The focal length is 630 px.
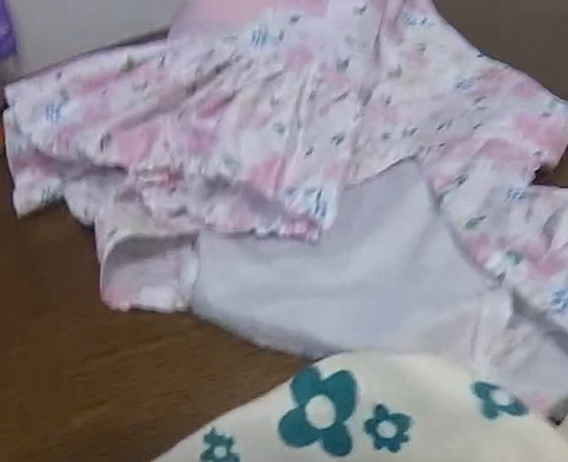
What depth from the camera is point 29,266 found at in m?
0.293

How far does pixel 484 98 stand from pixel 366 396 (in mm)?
199

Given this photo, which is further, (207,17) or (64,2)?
(64,2)

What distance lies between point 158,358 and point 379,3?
0.761ft

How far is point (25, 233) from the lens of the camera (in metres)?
0.317

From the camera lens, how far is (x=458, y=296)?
0.210 metres

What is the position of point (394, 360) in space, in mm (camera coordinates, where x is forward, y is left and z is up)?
(162, -29, -34)

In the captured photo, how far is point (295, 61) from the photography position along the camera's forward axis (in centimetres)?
32.2

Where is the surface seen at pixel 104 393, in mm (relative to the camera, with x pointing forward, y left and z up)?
(222, 68, -58)

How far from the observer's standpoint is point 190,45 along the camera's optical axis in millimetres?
336

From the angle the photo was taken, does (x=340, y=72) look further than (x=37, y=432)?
Yes

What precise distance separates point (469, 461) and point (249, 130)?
0.186 meters

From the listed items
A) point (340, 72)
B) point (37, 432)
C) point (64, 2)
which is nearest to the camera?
point (37, 432)

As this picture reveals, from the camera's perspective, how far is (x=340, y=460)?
0.157 m

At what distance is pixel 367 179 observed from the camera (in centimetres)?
27.6

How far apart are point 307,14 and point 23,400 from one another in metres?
0.240

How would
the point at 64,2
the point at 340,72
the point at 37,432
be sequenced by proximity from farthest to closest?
the point at 64,2, the point at 340,72, the point at 37,432

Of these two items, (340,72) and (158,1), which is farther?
(158,1)

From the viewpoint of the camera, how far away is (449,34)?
0.364 metres

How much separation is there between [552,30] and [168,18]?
0.327 m

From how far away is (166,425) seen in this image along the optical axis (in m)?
0.206

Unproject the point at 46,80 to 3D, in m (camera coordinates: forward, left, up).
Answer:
(0.320, 0.129, 0.085)

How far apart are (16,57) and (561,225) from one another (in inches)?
19.46
